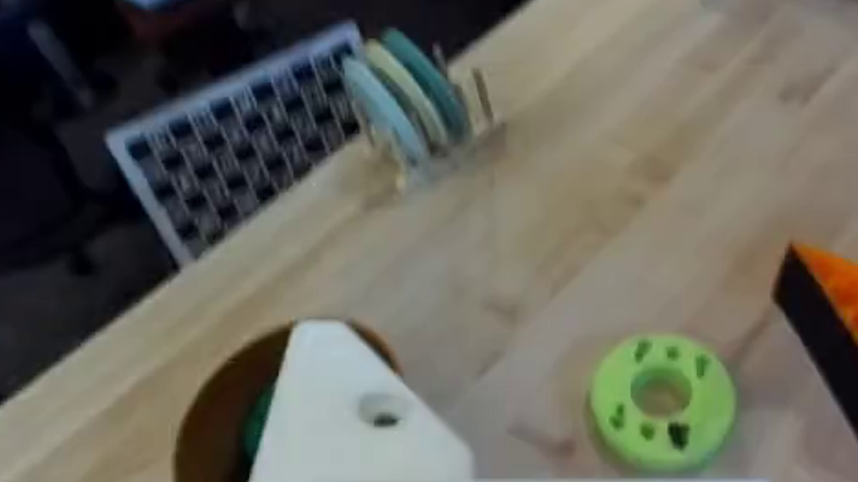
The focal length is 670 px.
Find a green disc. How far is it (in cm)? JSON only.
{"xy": [666, 440], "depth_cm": 40.4}
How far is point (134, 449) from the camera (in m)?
0.510
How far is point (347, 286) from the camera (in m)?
0.579
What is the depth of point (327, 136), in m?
1.638
